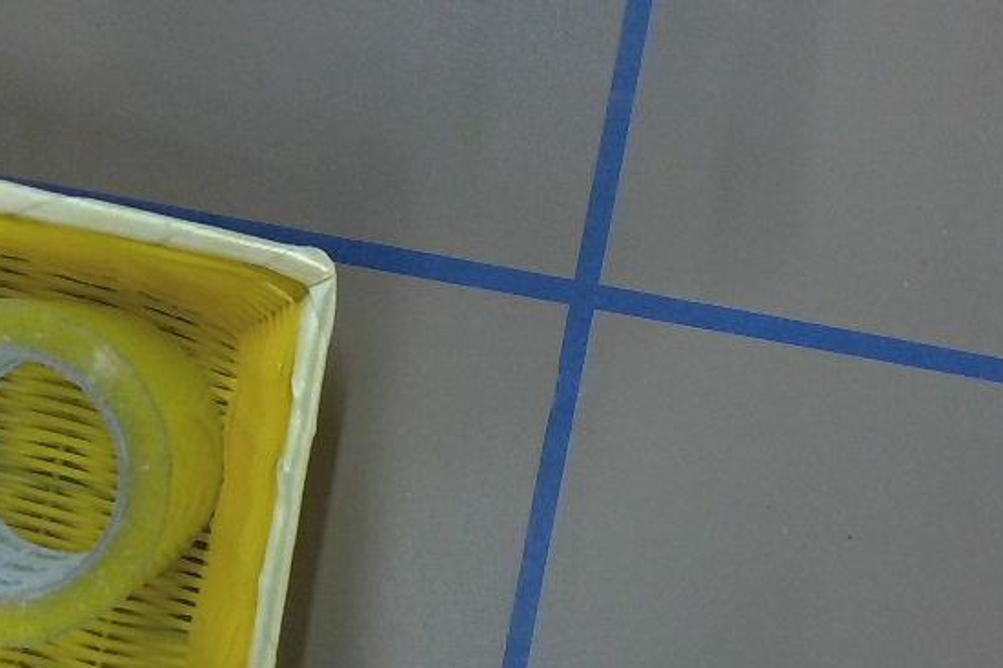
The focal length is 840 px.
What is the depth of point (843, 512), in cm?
35.1
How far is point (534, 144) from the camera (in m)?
0.335
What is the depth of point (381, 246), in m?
0.333
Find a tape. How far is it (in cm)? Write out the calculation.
Location: (15, 594)
Edge pixels: (83, 304), (83, 621)
Span in pixels = 621 - 304 = 317 px
True span ≈ 10.4 cm
Distance = focal length · true span / span in pixels = 840 · 10.4 / 317 = 27.6 cm
